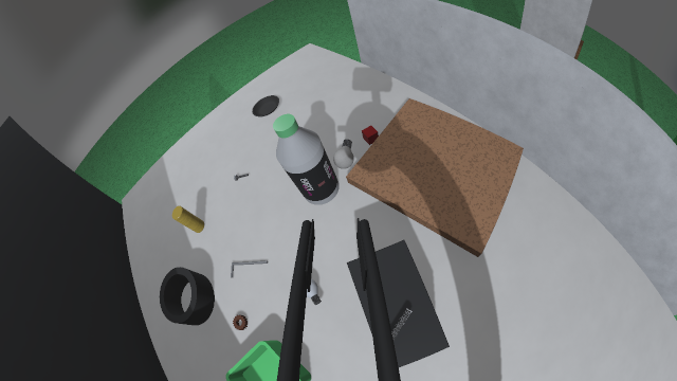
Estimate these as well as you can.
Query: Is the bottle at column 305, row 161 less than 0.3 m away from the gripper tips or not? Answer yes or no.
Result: Yes
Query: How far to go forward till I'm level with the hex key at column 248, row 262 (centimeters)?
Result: 20.1 cm
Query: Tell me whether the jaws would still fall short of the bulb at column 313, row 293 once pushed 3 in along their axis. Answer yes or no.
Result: Yes
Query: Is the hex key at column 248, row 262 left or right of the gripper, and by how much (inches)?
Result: 5.9 in left
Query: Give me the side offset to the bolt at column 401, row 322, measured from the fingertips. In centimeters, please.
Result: 6.4 cm right
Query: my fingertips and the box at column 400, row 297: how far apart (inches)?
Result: 6.3 in
